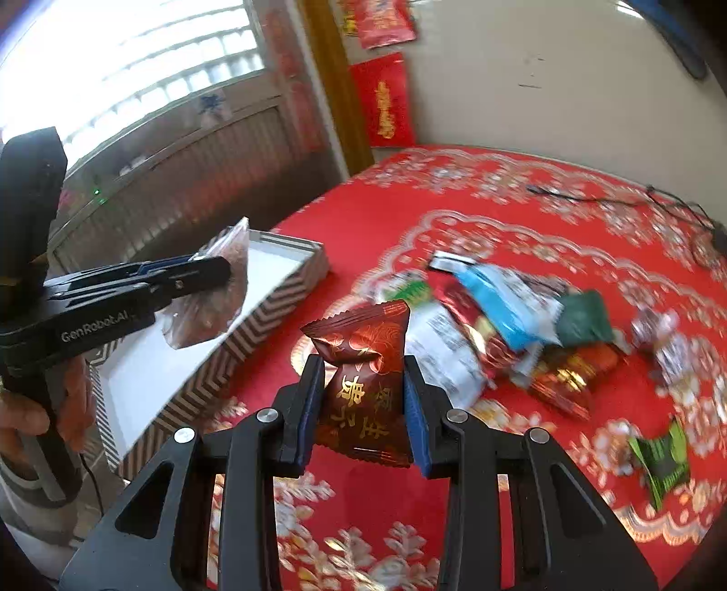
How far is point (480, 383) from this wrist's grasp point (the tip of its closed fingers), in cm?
8.9

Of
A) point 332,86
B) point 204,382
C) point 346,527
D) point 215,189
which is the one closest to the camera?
point 346,527

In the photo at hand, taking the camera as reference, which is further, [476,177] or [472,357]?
[476,177]

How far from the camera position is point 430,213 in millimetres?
359

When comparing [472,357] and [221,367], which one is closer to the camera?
[472,357]

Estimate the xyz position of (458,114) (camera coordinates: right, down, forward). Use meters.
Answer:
(0.229, -0.426, 0.518)

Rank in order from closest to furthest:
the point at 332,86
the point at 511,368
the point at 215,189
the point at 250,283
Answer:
the point at 511,368 → the point at 250,283 → the point at 215,189 → the point at 332,86

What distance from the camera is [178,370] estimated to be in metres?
0.259

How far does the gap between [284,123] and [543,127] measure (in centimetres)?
59.7

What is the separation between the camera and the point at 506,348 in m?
0.162

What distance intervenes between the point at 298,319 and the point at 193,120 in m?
0.487

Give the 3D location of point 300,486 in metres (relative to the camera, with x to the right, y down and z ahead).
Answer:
(-0.041, 0.129, 0.158)

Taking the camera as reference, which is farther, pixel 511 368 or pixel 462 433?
pixel 511 368

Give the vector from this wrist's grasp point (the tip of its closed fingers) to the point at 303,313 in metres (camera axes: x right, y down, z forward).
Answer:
(-0.058, -0.021, 0.150)

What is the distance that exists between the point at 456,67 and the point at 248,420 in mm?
694

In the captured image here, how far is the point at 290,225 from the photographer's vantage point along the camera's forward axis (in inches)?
17.06

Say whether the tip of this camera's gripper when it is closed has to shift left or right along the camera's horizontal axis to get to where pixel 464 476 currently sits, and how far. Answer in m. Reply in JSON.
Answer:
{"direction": "right", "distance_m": 0.023}

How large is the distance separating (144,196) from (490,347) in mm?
604

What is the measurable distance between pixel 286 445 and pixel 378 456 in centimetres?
4.6

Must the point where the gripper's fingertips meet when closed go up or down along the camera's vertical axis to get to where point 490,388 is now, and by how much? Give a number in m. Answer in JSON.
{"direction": "down", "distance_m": 0.028}

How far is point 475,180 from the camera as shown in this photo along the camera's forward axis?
40.9 centimetres

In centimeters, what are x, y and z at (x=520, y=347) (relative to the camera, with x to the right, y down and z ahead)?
(9.7, 3.0, 14.8)

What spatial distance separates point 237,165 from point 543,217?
0.599m

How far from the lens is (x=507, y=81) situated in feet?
1.273

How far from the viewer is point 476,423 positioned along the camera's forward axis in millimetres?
70

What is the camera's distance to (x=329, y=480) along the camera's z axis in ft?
0.519

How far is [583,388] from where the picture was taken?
13.0 cm
